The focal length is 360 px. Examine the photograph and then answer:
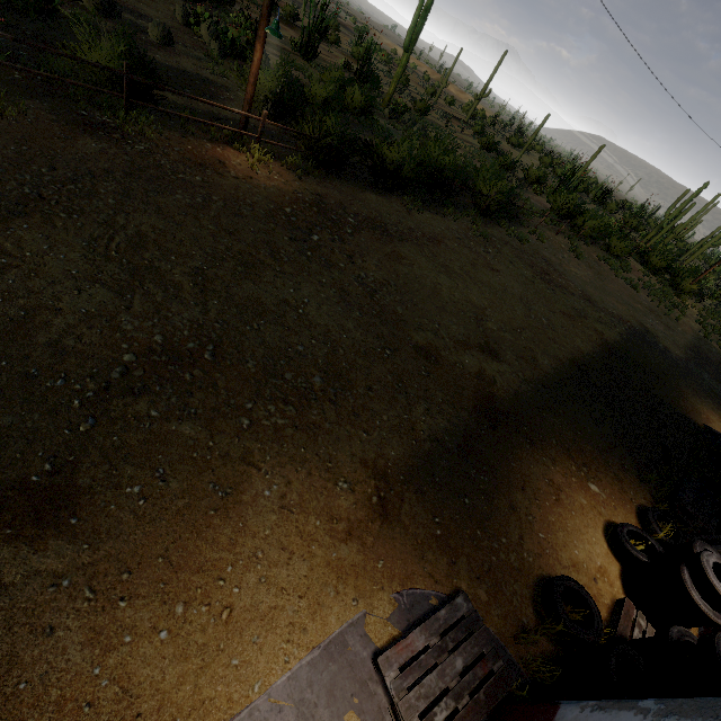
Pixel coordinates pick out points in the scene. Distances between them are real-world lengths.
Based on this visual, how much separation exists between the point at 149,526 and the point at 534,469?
5224mm

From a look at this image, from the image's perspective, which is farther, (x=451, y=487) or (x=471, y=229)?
(x=471, y=229)

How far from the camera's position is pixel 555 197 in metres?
23.3

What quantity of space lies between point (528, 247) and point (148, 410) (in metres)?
16.5

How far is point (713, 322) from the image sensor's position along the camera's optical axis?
26688 mm

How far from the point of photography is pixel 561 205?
23172 mm

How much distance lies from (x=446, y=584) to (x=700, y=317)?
1248 inches

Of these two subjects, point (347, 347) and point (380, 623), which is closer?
point (380, 623)

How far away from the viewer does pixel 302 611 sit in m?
3.14

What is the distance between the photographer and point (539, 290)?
11844 mm

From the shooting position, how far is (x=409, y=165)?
38.2 feet

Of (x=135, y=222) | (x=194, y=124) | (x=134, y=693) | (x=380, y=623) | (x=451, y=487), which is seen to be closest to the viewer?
(x=134, y=693)

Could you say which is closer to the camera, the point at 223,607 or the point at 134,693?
the point at 134,693

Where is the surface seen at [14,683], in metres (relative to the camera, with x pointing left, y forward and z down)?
(2.17, 2.26, 2.02)

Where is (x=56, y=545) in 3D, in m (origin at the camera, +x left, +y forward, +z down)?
(2.30, 2.73, 1.40)

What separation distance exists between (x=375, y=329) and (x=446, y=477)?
271cm

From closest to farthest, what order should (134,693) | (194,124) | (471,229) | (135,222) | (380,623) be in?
(134,693) → (380,623) → (135,222) → (194,124) → (471,229)

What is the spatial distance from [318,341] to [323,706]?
3.95 m

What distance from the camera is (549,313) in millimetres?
10531

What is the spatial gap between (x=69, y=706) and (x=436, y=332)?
6.44 m

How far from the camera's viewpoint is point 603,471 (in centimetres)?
651

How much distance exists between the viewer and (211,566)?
10.1ft

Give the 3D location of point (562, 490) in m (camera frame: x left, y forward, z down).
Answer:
(-3.16, 5.63, 2.03)
